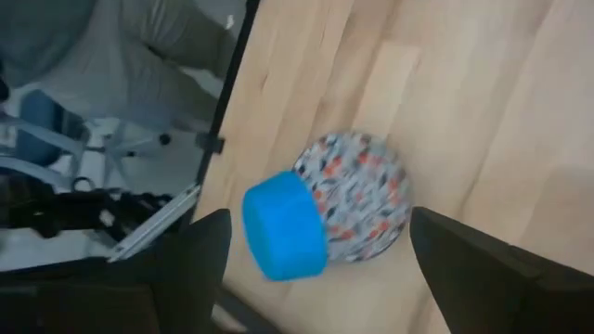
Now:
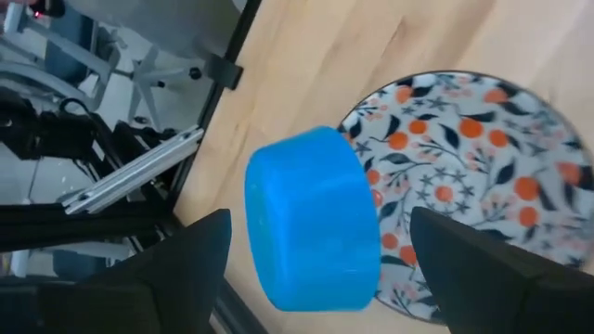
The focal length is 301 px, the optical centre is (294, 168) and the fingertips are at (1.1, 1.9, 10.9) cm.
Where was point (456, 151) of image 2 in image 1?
[360, 172]
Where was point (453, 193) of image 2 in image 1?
[363, 195]
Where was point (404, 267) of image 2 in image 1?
[343, 242]
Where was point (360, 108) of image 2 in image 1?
[302, 157]
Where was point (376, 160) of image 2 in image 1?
[318, 184]
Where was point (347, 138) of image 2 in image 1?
[298, 174]
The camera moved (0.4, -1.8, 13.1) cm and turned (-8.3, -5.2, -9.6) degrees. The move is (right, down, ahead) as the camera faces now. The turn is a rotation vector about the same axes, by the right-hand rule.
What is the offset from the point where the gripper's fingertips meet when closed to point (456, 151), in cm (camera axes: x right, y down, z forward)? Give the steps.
Same point in image 1: (360, 172)
Lens distortion: small
Corrected for the turn = (360, 172) rotated by (8.3, 5.2, 9.6) degrees = (392, 142)
Disparity in x = 392 − 456 = -64 px
Pixels from centre = 392 − 294 = 98 px
Depth = (focal length × move right − pixels from centre × move ahead) ÷ disparity = (301 × 0.4 − 98 × 13.1) ÷ (-64) = (120.4 − 1283.8) ÷ (-64) = -1163.4 ÷ (-64) = 18.2 cm
Right of the camera = (x − centre x) × depth ÷ focal length = (456 − 294) × 18.2 ÷ 301 = 9.8 cm
Down from the camera = (y − centre y) × depth ÷ focal length = (151 − 168) × 18.2 ÷ 301 = -1.0 cm
Offset = (right, down, depth) − fingertips = (9.8, -1.0, 18.2) − (1.1, 1.9, 10.9) = (8.7, -2.9, 7.3) cm
Between the fingers? no
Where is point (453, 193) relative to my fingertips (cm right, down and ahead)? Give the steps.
Same point in image 1: (363, 195)
Lens distortion: small
Corrected for the turn = (363, 195) rotated by (8.3, 5.2, 9.6) degrees = (390, 165)
Disparity in x = 390 − 453 = -63 px
Pixels from centre = 390 − 294 = 96 px
Depth = (focal length × move right − pixels from centre × move ahead) ÷ disparity = (301 × 0.4 − 96 × 13.1) ÷ (-63) = (120.4 − 1257.6) ÷ (-63) = -1137.2 ÷ (-63) = 18.1 cm
Right of the camera = (x − centre x) × depth ÷ focal length = (453 − 294) × 18.1 ÷ 301 = 9.6 cm
Down from the camera = (y − centre y) × depth ÷ focal length = (193 − 168) × 18.1 ÷ 301 = 1.5 cm
Offset = (right, down, depth) − fingertips = (9.6, 1.5, 18.1) − (1.1, 1.9, 10.9) = (8.5, -0.4, 7.2) cm
Between the fingers? no
